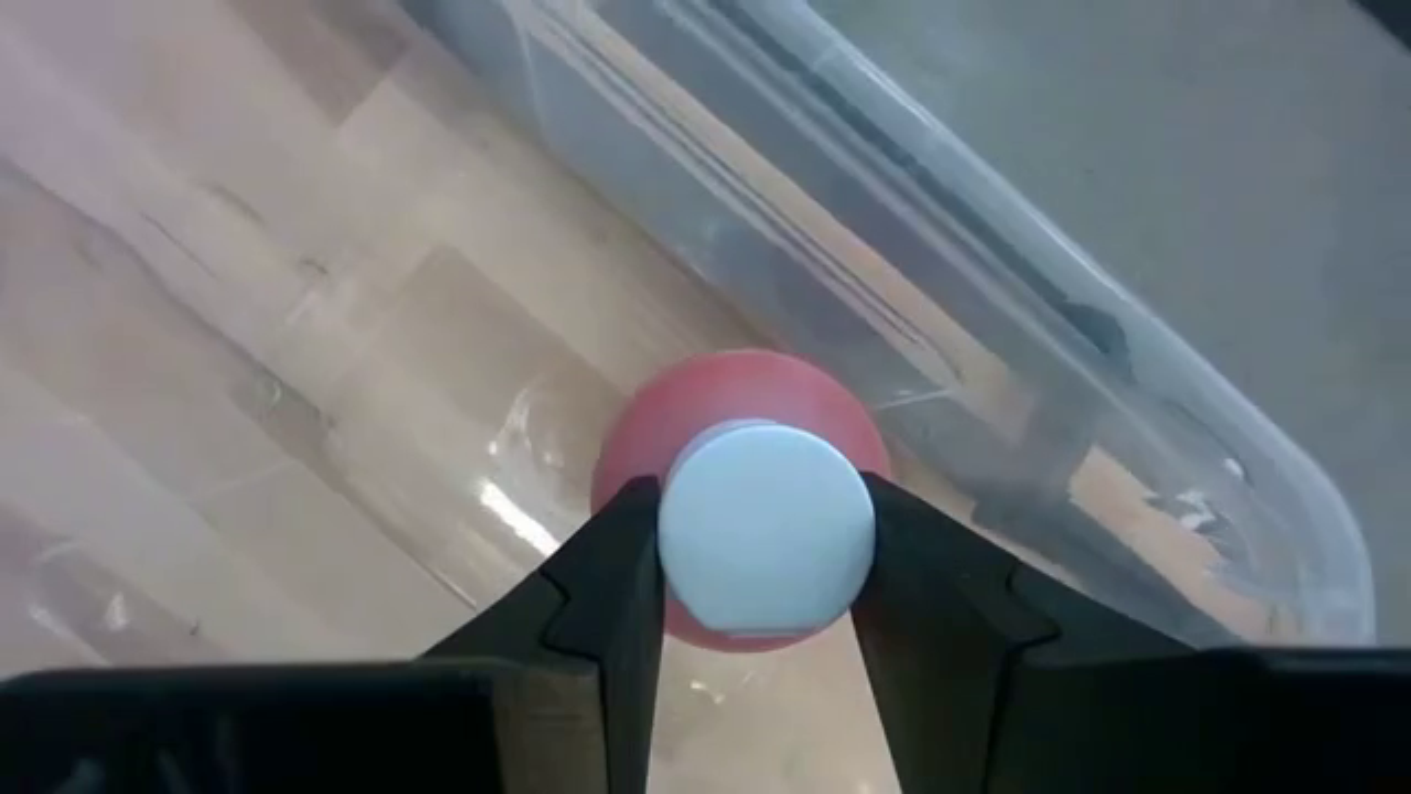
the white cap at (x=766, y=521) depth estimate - 86 millimetres
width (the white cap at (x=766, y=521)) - 26 millimetres
